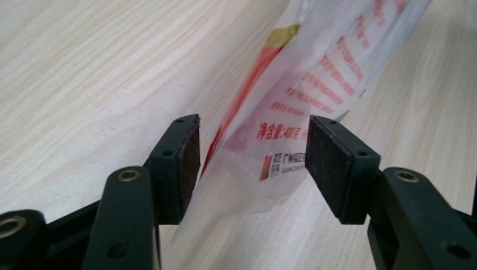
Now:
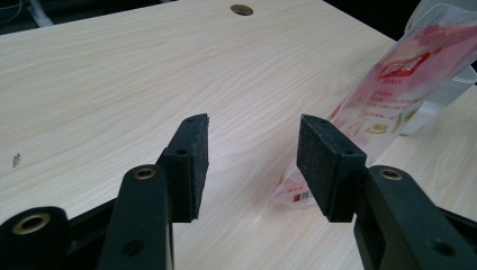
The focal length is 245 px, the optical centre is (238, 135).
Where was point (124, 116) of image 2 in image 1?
out of view
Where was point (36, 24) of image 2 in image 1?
out of view
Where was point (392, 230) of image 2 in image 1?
on the gripper
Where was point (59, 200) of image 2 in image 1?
out of view
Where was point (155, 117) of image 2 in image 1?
out of view
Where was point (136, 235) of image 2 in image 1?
on the gripper
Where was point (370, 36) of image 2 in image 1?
out of view
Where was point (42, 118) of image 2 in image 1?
out of view
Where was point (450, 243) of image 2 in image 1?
on the gripper
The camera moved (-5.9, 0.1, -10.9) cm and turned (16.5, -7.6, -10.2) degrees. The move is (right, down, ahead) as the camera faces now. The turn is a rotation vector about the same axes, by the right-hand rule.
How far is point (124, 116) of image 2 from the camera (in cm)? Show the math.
In image 1: out of view, so can't triangulate
Estimated depth ≈ 28.6 cm
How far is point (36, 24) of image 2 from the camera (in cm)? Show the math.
In image 1: out of view, so can't triangulate
Estimated depth ≈ 129.0 cm
